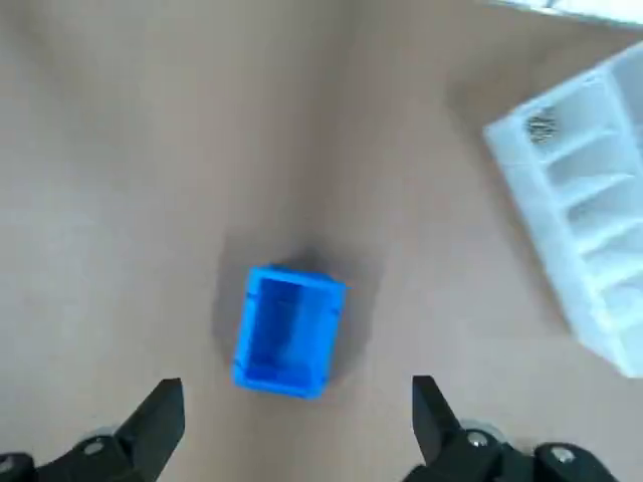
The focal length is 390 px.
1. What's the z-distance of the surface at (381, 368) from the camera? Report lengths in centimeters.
56.5cm.
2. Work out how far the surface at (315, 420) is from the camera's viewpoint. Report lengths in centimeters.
57.3cm.
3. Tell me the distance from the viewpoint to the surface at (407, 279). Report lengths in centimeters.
54.8cm.
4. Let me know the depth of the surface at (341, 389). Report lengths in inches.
22.3in.
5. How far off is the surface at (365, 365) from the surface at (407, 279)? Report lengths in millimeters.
139mm.
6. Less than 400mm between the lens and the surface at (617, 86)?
Nope.
